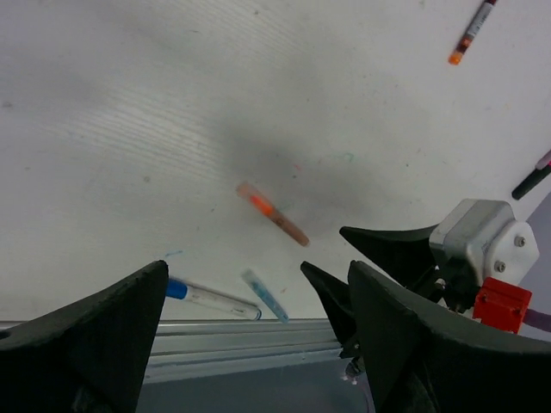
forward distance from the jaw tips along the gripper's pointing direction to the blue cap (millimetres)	72
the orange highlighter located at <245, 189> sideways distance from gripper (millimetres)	left 23
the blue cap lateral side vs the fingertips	left
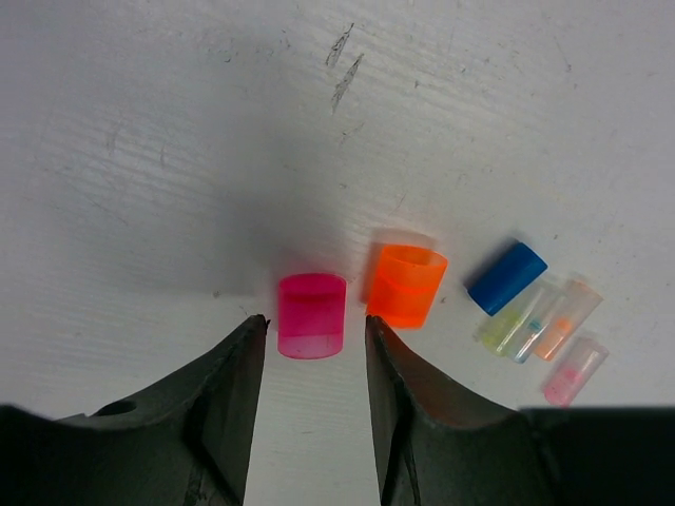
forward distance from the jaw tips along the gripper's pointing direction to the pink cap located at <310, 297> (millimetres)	12
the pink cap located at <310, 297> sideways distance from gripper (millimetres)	left 4
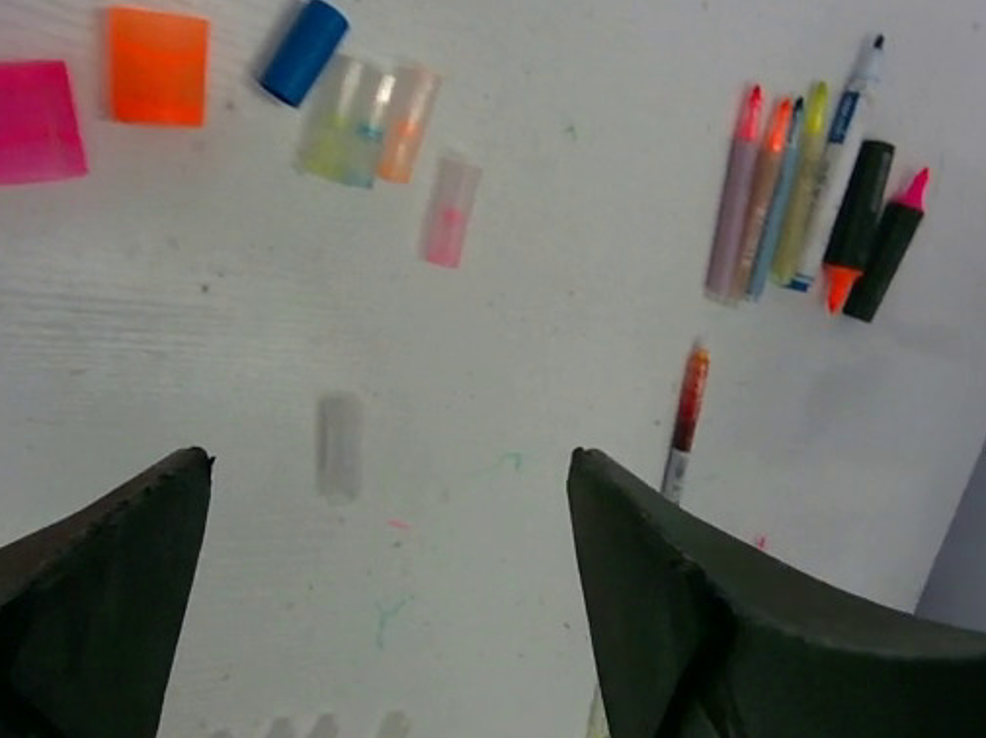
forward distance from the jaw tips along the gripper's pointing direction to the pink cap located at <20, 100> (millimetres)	102
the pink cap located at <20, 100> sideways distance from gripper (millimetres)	left 105
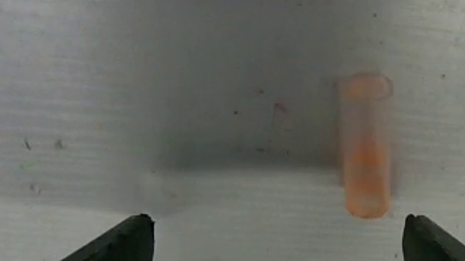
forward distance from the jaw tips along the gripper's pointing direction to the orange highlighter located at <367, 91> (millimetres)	19
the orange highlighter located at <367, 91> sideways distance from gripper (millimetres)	right 21
